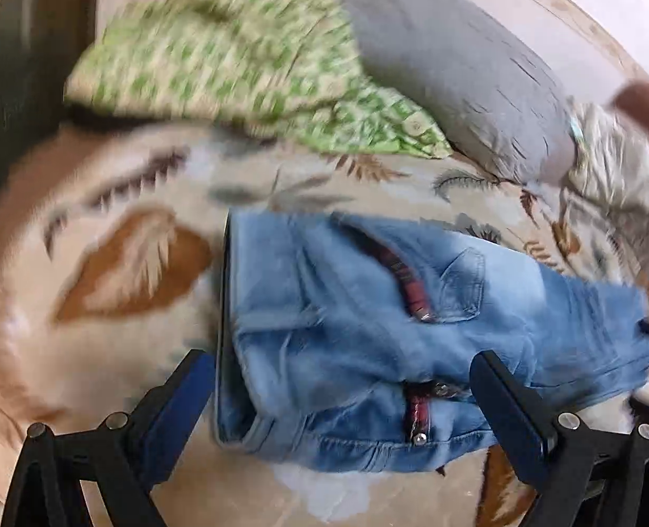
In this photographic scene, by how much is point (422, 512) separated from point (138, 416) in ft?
0.69

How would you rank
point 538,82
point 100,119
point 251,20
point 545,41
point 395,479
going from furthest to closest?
point 545,41
point 538,82
point 251,20
point 100,119
point 395,479

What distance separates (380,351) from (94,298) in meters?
0.23

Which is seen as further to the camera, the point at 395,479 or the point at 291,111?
the point at 291,111

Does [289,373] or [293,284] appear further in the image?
[293,284]

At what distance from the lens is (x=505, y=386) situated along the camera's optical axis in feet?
0.26

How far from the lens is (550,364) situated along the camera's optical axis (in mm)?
262

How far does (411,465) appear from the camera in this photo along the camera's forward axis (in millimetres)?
189

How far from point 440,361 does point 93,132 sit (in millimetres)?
535

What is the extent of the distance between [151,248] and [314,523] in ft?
0.81

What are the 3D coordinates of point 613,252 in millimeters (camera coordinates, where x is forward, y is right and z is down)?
(563, 718, -27)

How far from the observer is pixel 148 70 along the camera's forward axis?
0.35 metres

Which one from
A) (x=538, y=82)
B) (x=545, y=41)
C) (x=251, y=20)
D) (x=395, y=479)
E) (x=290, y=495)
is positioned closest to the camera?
(x=290, y=495)

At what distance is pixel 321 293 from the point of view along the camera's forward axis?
0.20 meters

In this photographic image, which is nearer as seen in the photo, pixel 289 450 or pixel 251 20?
pixel 289 450

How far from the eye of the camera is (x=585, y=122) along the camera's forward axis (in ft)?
2.22

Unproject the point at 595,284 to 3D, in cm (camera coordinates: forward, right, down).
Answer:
(35.0, 39.6, 3.2)

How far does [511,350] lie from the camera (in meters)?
0.24

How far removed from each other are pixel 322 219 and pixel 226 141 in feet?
0.85

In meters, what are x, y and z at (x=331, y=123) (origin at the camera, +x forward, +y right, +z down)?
(0.482, 0.010, -0.223)

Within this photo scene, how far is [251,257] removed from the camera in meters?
0.21

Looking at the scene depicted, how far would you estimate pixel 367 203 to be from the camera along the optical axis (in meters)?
0.40

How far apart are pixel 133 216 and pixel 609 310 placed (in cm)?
58.8
